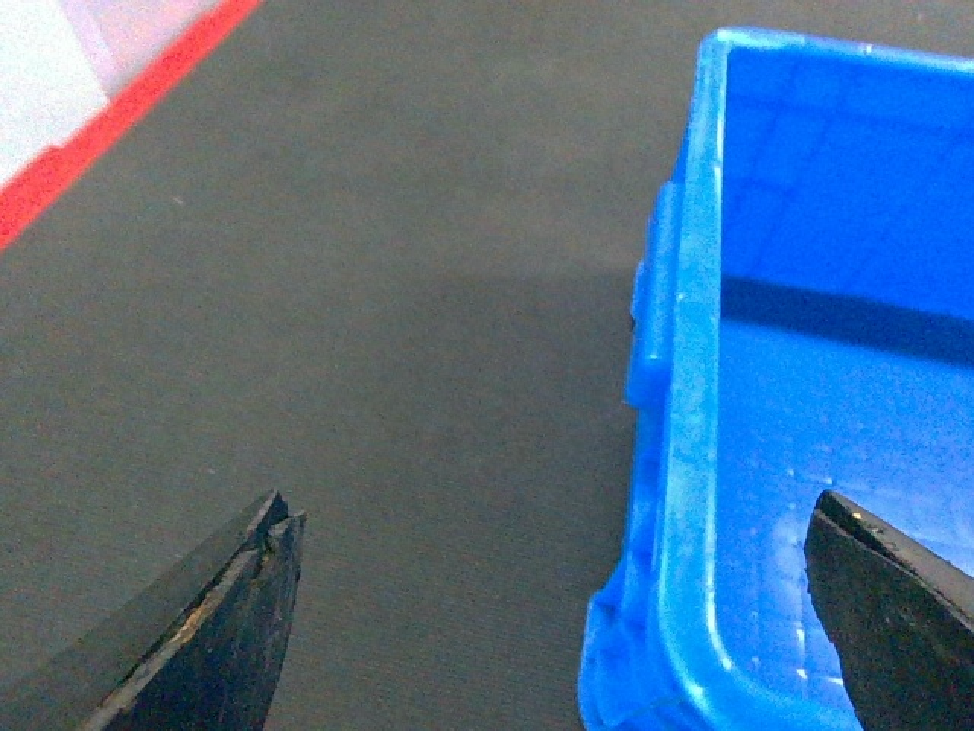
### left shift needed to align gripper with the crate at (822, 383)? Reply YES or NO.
NO

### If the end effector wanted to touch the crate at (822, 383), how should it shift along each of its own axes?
19.9 cm to the right / 13.2 cm down / 26.2 cm forward

